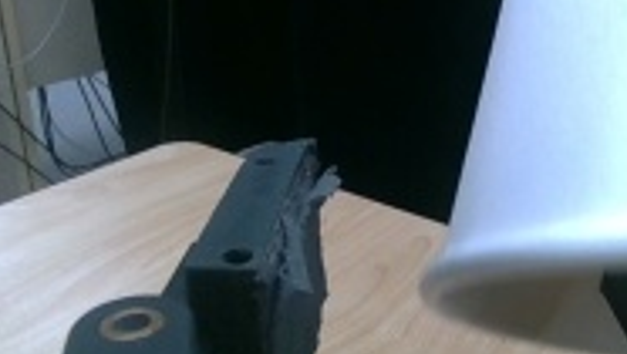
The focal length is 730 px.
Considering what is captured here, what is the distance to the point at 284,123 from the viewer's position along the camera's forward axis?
1.55 m

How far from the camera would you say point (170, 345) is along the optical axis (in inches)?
2.78

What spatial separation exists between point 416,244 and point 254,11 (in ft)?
3.51

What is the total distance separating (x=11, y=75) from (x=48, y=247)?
1259 mm

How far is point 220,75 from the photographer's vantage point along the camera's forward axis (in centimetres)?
147.1

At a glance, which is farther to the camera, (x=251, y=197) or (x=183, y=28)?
(x=183, y=28)

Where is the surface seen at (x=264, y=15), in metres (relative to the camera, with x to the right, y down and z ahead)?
(-0.091, -0.315, 1.432)

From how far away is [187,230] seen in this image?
459 mm

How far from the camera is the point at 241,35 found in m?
1.44

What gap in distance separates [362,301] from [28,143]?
4.723 ft

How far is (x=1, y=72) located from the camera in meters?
1.57

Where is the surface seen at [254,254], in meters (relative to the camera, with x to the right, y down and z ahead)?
(-0.006, 0.008, 0.079)

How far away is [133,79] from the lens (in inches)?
57.22

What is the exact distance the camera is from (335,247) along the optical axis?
43.2cm

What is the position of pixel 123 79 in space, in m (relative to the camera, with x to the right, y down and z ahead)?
(-0.363, -0.190, 1.451)

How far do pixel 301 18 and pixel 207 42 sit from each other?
7.53 inches

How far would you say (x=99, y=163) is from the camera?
6.189 ft

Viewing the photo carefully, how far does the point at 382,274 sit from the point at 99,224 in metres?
0.18

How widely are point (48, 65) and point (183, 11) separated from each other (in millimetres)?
415
